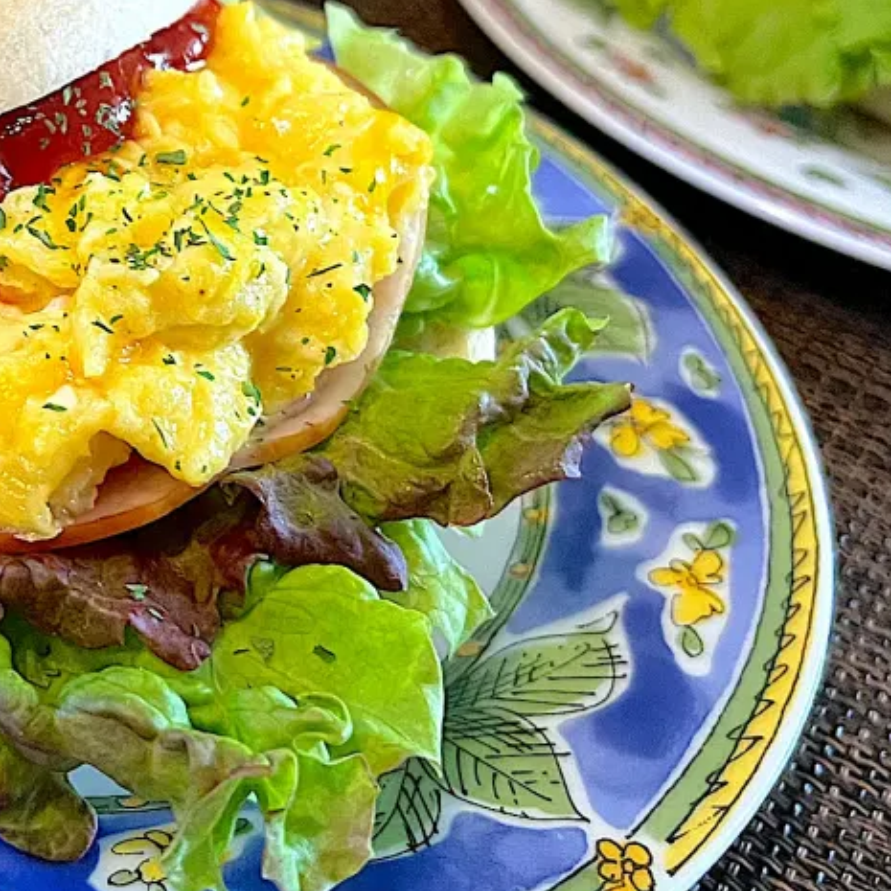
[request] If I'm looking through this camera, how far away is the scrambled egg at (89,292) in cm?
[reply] It's about 30.6 cm away.
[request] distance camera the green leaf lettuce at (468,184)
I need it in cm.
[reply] It's roughly 35.7 cm from the lens.
